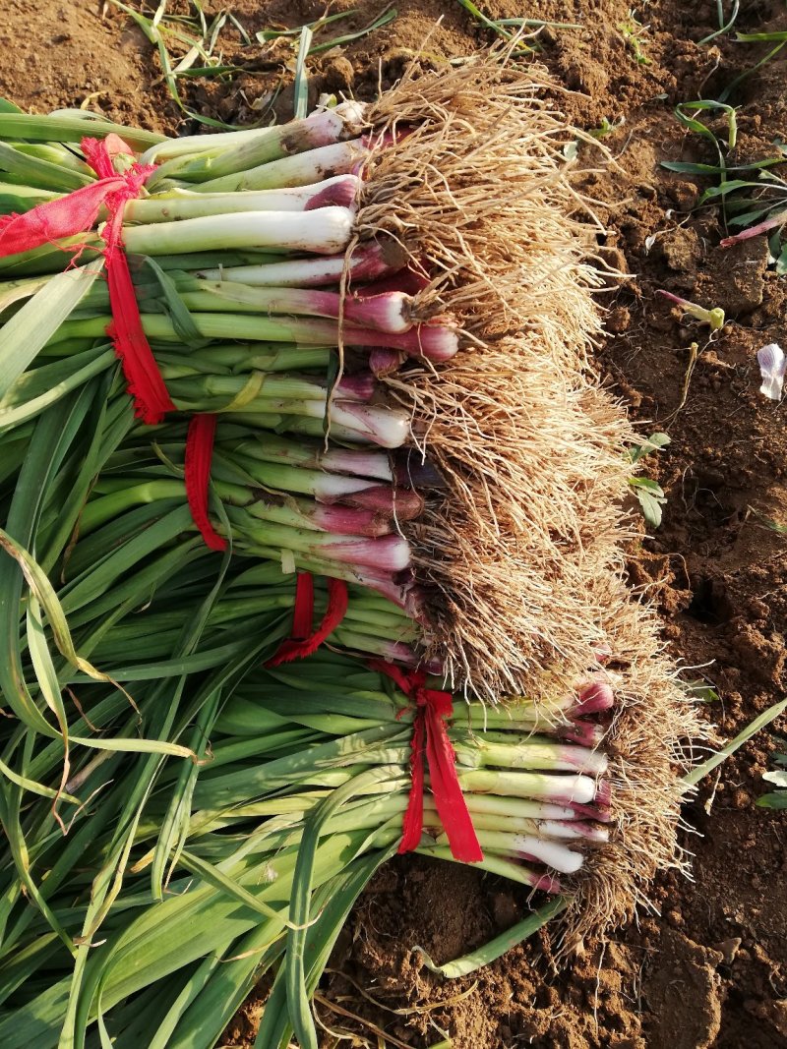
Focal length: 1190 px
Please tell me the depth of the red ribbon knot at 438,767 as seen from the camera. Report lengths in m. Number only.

0.575

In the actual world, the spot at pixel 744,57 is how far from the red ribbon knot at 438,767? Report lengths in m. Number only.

0.517

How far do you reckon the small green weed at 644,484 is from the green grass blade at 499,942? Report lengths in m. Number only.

0.270

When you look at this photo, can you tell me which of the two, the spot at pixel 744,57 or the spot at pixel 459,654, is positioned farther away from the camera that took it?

spot at pixel 744,57

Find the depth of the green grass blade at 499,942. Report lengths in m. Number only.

0.607

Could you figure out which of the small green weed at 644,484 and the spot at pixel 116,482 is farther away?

small green weed at 644,484

